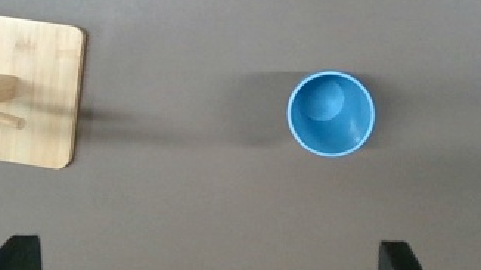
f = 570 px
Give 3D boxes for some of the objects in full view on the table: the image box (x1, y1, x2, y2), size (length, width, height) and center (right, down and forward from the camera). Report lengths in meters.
- blue cup: [288, 71, 375, 158], [0.082, 0.070, 0.085], [0.090, -0.024, 0.586] m

